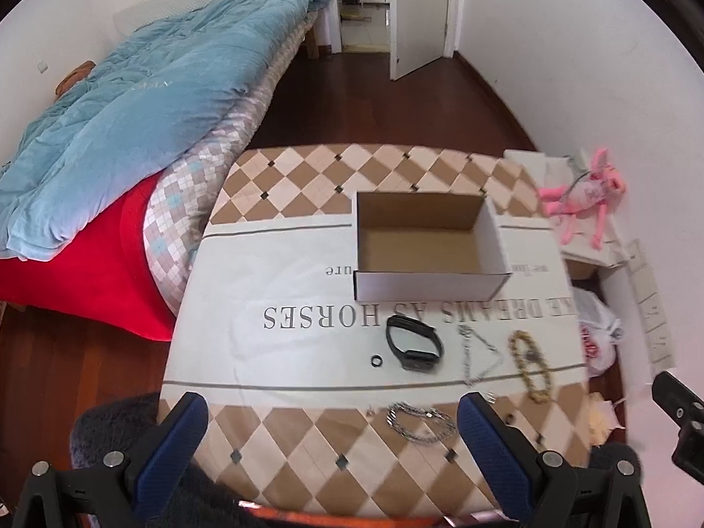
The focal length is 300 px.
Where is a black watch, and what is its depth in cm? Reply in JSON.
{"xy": [417, 361], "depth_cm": 31.1}
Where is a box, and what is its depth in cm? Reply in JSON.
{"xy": [420, 245], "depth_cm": 39.8}
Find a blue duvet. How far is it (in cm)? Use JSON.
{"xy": [159, 93], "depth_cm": 40.7}
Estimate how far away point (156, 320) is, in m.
0.562
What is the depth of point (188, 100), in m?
0.439
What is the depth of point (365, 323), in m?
0.362
